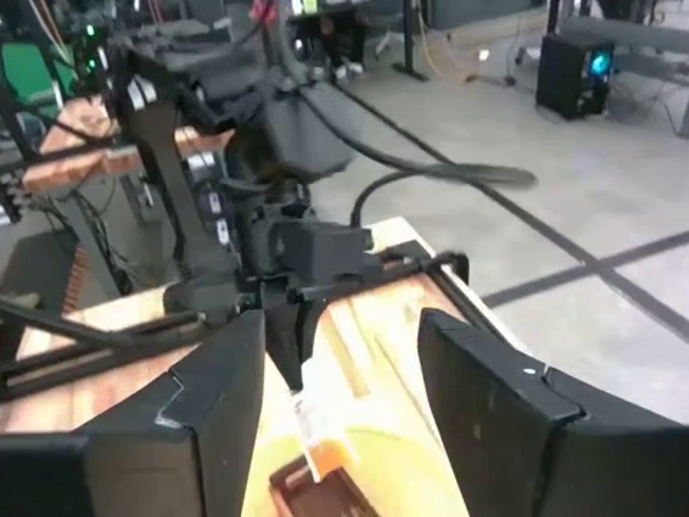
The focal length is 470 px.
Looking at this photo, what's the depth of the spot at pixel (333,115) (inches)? Around 12.1 in
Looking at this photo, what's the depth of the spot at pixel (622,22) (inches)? Around 122.7 in
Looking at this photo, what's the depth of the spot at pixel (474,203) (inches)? Around 104.0 in
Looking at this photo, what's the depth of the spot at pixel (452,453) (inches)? Around 3.6 in
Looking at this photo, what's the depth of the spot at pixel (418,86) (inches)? Around 173.9 in
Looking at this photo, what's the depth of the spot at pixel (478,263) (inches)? Around 86.8 in
